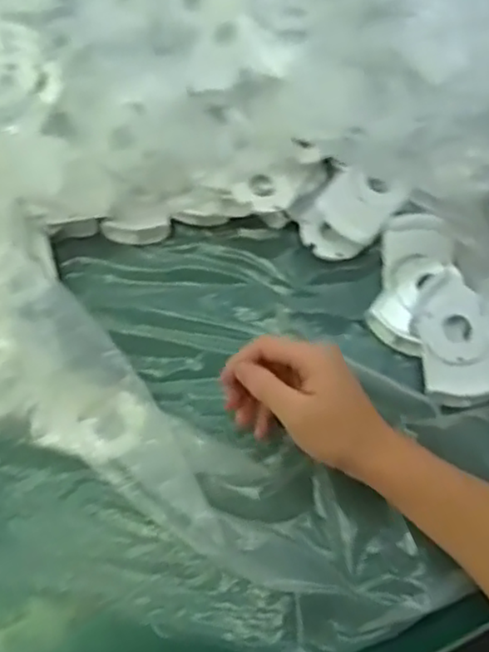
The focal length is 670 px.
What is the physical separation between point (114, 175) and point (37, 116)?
87 mm

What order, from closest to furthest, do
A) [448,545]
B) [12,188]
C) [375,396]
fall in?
[448,545], [375,396], [12,188]

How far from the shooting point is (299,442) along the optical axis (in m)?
0.452

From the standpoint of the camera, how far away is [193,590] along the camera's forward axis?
0.470 m

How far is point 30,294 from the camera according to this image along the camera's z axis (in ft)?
1.792

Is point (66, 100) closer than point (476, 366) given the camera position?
No

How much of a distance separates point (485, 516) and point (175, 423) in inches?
9.15

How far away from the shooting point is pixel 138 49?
0.649 m

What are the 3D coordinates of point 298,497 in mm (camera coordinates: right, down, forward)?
(40, 126, 493)

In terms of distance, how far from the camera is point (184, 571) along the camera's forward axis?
0.480 meters

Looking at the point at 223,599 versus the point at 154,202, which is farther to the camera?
the point at 154,202

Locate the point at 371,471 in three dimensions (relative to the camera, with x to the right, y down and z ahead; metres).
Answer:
(0.085, 0.098, 0.448)

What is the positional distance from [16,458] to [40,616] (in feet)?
0.391

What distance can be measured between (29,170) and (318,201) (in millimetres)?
250

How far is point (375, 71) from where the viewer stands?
56.4cm

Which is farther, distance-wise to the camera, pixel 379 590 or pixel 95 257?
pixel 95 257

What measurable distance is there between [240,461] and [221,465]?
0.015m

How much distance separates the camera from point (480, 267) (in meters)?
0.536

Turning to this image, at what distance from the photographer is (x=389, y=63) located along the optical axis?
0.560 metres

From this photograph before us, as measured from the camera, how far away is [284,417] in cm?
45.4

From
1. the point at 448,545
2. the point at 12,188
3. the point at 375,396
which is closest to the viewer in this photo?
the point at 448,545

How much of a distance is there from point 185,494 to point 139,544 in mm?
55

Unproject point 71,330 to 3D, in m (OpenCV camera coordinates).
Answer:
(-0.139, 0.004, 0.547)
